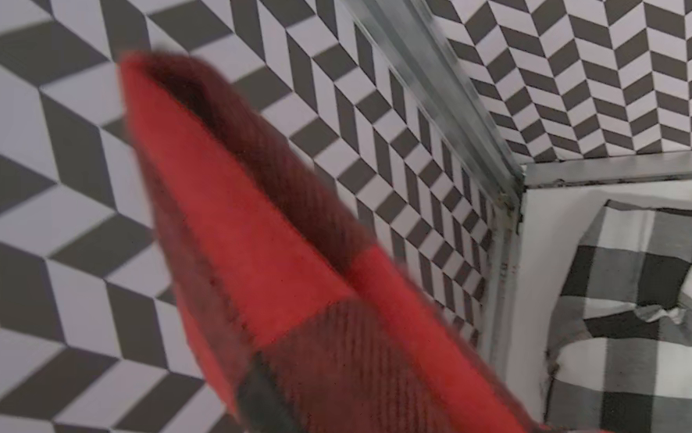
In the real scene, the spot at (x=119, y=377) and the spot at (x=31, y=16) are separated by 12.4 centimeters, point to point.
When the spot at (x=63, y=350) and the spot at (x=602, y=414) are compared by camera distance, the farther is the spot at (x=602, y=414).
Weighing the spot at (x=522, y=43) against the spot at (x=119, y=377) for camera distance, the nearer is the spot at (x=119, y=377).
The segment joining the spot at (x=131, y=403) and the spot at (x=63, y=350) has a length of 3.2 centimeters.
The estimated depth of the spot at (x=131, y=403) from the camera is 23.5 centimeters.
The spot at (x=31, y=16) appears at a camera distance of 22.1 centimeters.
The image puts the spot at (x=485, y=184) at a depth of 46.8 centimeters.
